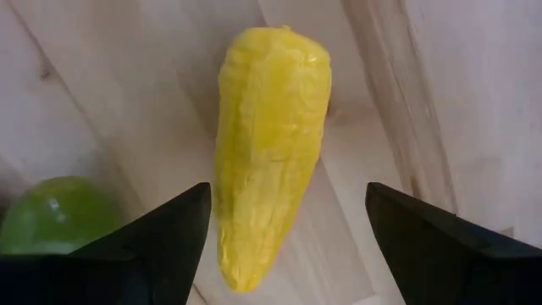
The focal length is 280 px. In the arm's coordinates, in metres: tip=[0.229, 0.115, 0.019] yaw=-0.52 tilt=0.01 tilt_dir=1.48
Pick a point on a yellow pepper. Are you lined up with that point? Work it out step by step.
Yellow pepper: pixel (270, 152)
Going straight down, the gripper lands at: (295, 197)
Offset right in the picture ≈ -0.010 m
Offset up in the picture ≈ 0.023 m
Picture right, in the arm's axes = (cos(yaw), sin(yaw)) = (cos(-0.52), sin(-0.52)) = (0.868, -0.497)
Picture up, in the arm's axes = (-sin(yaw), cos(yaw)) = (0.497, 0.868)
Move = offset right · picture right + offset up · picture up = -0.010 · (0.868, -0.497) + 0.023 · (0.497, 0.868) = (0.003, 0.025) m
Goal = tip + move = (0.229, 0.115) + (0.003, 0.025) = (0.232, 0.140) m
Length of the move = √(0.003² + 0.025²) = 0.025 m
Lined up (within 0.02 m)? 0.025 ≥ 0.02, so no
